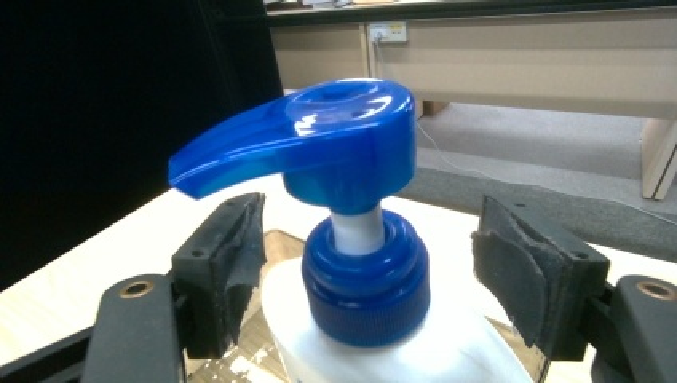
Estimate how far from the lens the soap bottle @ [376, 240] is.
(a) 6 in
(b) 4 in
b

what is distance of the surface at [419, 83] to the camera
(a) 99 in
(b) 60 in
b

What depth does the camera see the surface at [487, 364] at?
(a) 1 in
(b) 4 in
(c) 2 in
b

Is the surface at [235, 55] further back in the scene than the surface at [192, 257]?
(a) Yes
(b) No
a

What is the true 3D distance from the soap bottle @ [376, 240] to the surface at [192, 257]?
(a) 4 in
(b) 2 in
b

